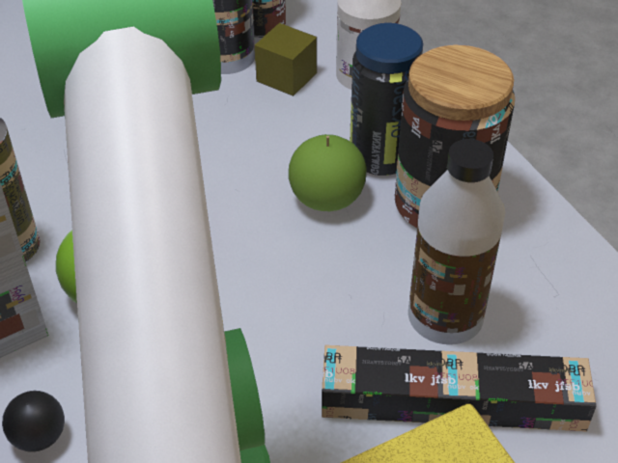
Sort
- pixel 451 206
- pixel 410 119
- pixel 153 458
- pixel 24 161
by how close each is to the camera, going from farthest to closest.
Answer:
pixel 24 161
pixel 410 119
pixel 451 206
pixel 153 458

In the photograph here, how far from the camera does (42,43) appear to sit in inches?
16.25

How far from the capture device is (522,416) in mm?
699

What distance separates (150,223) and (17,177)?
428 mm

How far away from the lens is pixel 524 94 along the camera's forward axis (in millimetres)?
2162

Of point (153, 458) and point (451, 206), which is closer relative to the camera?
point (153, 458)

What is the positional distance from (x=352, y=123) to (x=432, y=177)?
0.367 feet

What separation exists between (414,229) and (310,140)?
11.9cm

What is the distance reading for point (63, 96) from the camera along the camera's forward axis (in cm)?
43.1

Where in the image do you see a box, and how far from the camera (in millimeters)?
(457, 386), 695 millimeters

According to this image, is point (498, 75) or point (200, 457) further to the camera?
point (498, 75)

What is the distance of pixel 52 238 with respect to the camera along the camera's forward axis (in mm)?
843

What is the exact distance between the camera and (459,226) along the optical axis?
67.4 centimetres

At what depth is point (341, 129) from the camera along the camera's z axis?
94.2 centimetres

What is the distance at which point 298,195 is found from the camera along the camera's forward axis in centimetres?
84.1

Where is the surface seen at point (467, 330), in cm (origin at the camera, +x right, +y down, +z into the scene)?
(12.3, 7.7, 75.5)

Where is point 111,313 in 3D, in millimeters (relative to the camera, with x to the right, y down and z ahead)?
(-74, 31, 365)

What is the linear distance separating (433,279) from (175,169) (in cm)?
35.7

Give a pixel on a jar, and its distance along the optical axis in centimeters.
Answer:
[449, 114], 74.6 centimeters
